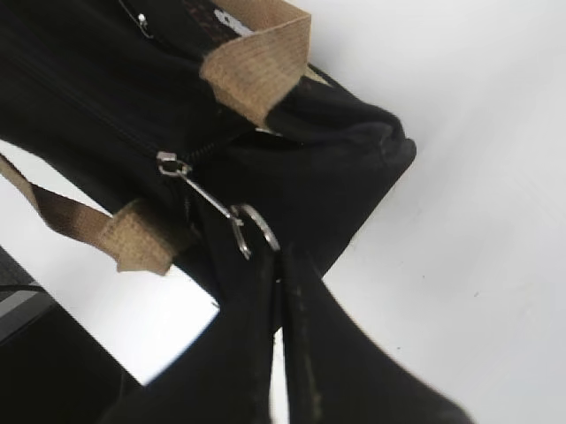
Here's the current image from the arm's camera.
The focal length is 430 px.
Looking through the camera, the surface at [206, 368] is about 7 cm away.
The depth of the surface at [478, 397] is 30 cm.
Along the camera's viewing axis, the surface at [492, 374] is 30 cm out.
